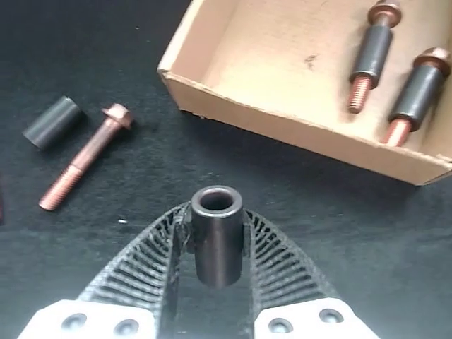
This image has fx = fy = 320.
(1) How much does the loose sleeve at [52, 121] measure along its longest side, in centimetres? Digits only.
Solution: 3.4
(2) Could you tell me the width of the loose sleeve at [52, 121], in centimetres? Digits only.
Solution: 1.6
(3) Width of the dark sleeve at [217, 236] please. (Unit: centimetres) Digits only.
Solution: 1.8
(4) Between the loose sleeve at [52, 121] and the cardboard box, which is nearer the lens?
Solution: cardboard box
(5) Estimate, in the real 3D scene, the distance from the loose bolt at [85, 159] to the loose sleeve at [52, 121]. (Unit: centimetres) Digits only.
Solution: 3.1
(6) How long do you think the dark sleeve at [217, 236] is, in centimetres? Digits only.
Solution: 4.0
